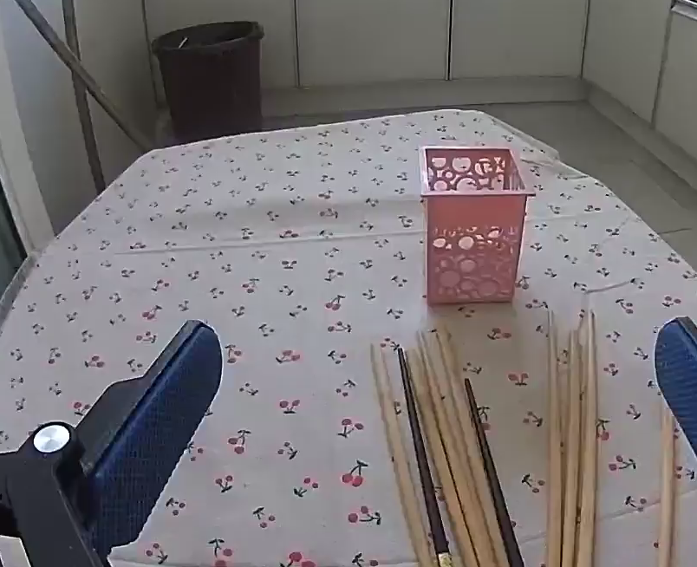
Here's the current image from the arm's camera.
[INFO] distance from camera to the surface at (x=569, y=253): 44.7 cm
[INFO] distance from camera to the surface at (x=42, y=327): 40.6 cm
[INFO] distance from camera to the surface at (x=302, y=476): 30.1 cm
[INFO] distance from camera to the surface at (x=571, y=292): 40.6 cm
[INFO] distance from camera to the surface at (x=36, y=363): 37.4 cm
